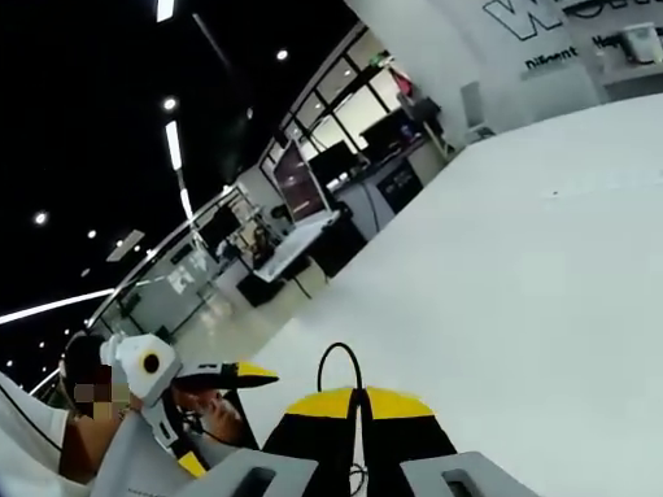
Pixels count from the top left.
[request] From where this photo was taken, how far away is the spot at x=366, y=339, in m? Return JSON.
[reply] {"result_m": 0.39}
[request] Please determine whether the spot at x=362, y=178 is closer to the camera than the spot at x=206, y=300. Return JSON.
[reply] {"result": true}
[request] How far away from the viewer does the spot at x=526, y=97 sit, in m? Return JSON.
[reply] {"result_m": 1.35}
[request] In this picture, how far from the camera is the spot at x=197, y=297, in m? Return JSON.
[reply] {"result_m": 4.69}
[request] nearer the camera? the spot at x=299, y=341 or the spot at x=472, y=349
Return JSON.
[reply] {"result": "spot at x=472, y=349"}
